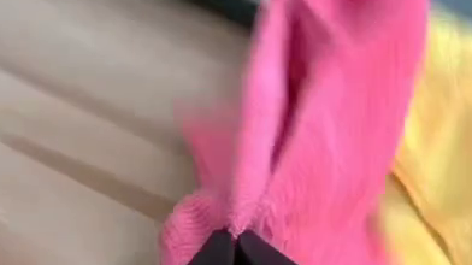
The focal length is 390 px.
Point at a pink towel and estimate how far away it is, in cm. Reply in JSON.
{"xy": [293, 154], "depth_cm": 18.0}
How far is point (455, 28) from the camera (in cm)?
22.5
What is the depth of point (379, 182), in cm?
20.3
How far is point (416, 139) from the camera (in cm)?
22.1
